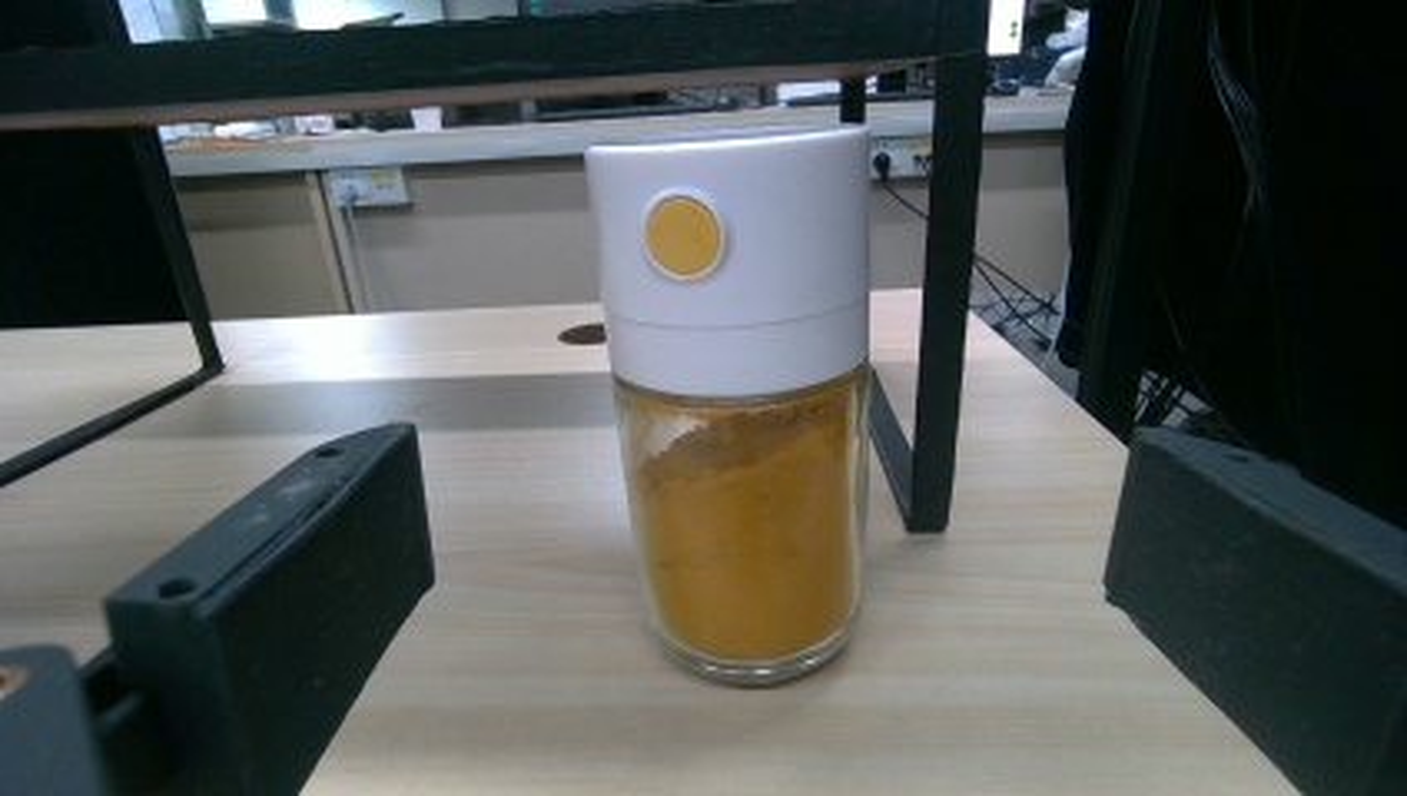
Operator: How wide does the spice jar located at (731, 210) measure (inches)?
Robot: 2.1 in
